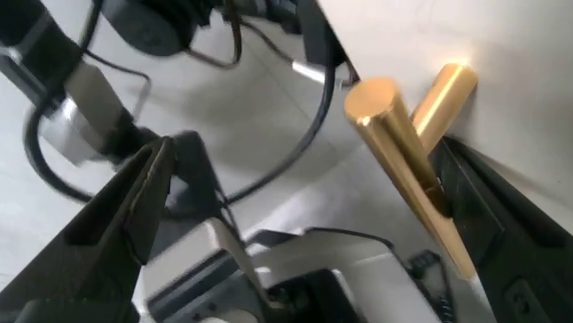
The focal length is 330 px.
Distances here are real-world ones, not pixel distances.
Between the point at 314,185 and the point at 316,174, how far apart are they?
0.120 ft

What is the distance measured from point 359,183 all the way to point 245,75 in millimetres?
420

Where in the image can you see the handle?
(410,156)

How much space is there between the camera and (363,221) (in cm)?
82.4

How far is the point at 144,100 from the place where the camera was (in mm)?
632

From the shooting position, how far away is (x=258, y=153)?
2.691ft

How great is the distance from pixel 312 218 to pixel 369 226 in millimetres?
168

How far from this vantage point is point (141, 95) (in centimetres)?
62.3

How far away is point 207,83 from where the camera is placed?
640mm

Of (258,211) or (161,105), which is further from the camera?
(258,211)

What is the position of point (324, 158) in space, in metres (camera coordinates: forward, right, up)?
(0.902, 0.103, 0.007)

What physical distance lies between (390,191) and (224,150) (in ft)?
1.37

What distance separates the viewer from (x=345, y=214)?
86.0cm

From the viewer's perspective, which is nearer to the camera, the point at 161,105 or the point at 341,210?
the point at 161,105

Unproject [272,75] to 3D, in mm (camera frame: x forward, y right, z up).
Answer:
(672, -28, 176)

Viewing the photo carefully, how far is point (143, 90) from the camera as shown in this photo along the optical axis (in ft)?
2.02

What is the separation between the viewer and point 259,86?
0.68 m
